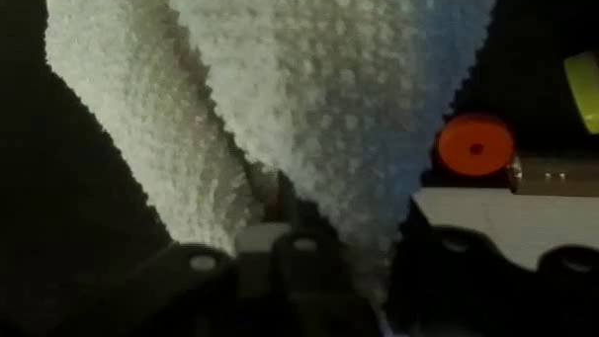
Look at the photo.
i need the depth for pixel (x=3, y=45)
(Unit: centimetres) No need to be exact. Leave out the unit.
37
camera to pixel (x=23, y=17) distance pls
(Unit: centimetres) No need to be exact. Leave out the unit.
36
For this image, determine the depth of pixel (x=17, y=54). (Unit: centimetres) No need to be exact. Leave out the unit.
37
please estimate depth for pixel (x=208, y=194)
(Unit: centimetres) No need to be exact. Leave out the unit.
15
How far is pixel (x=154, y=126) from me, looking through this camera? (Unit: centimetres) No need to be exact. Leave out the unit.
15
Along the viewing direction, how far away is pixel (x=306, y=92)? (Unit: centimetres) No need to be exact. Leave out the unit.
13
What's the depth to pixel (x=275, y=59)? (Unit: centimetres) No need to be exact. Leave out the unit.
13
